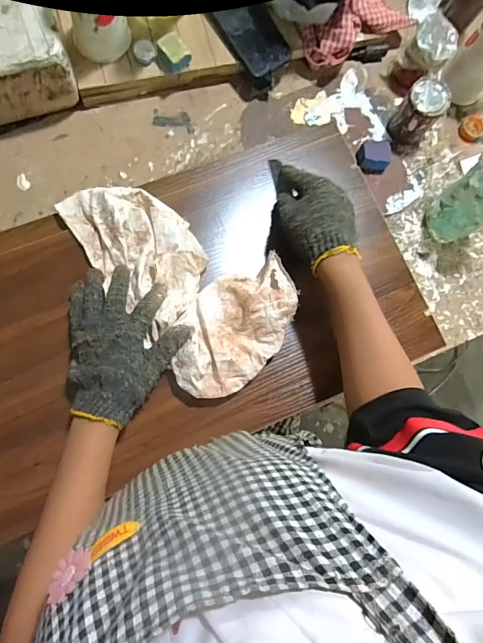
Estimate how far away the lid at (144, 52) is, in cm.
60.8
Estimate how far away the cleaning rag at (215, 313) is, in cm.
46.9
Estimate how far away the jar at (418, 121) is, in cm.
64.9
